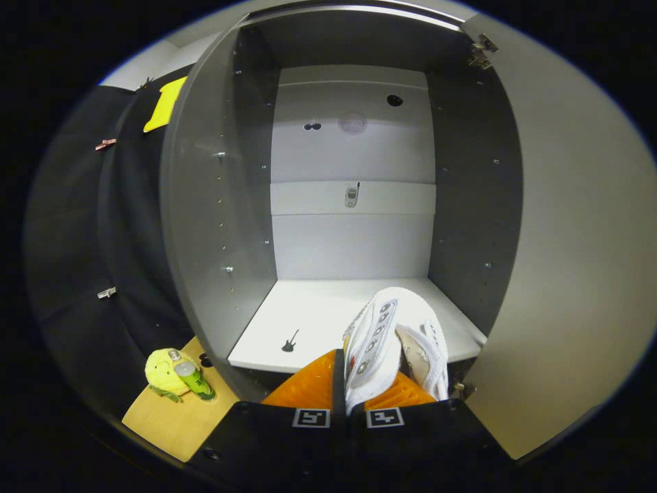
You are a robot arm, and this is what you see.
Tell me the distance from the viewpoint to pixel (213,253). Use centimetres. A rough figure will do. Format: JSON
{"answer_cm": 23}
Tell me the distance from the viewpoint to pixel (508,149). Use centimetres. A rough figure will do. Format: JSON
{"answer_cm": 17}
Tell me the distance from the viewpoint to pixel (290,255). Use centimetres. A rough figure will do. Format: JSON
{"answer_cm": 47}
